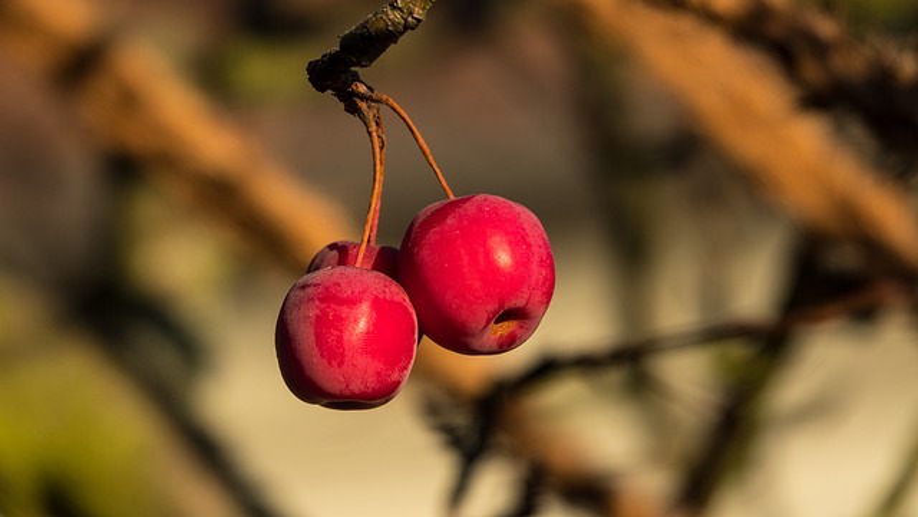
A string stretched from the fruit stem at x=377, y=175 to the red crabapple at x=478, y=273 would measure 0.8in.
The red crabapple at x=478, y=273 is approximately 0.9in in width.
